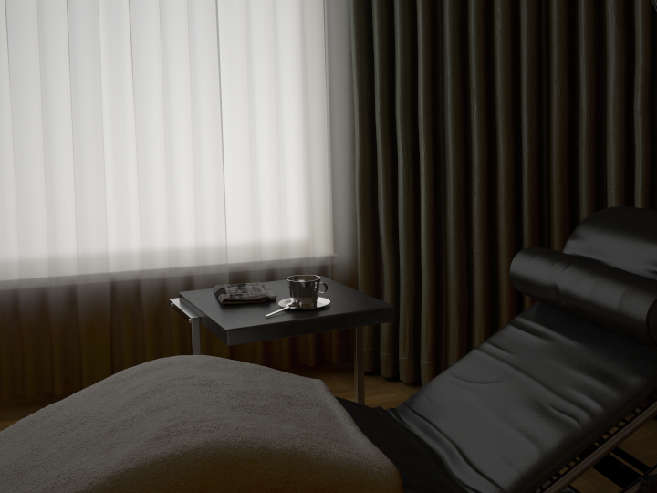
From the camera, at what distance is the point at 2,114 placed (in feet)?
9.55

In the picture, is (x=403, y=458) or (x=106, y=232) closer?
(x=403, y=458)

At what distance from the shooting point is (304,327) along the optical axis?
2197mm

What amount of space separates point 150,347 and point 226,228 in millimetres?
545

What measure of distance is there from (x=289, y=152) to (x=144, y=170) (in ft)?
1.90

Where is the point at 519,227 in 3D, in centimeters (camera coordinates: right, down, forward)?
(71, -7, 300)

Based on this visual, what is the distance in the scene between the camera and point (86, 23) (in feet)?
9.61

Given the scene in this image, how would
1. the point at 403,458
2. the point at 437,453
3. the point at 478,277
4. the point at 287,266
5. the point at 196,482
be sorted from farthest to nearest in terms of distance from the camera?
1. the point at 287,266
2. the point at 478,277
3. the point at 437,453
4. the point at 403,458
5. the point at 196,482

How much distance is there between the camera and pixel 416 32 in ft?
9.95

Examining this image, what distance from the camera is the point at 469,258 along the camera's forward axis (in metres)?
3.07

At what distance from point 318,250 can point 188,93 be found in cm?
82

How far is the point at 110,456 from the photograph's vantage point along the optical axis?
56.7 inches

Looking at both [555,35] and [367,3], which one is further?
[367,3]

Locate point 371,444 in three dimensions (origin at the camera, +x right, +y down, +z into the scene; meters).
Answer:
(0.08, 0.38, 1.60)

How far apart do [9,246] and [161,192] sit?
0.59 meters

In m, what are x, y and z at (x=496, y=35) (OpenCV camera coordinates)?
(0.60, -0.76, 2.85)

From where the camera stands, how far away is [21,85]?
9.53 feet

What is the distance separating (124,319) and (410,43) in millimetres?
1524

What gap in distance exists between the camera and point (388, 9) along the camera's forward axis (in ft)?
9.97

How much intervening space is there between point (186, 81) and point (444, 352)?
56.9 inches

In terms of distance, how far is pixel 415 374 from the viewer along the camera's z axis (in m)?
3.19

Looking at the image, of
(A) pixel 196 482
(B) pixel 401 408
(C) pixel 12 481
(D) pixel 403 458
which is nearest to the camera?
(A) pixel 196 482

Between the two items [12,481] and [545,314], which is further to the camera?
[545,314]
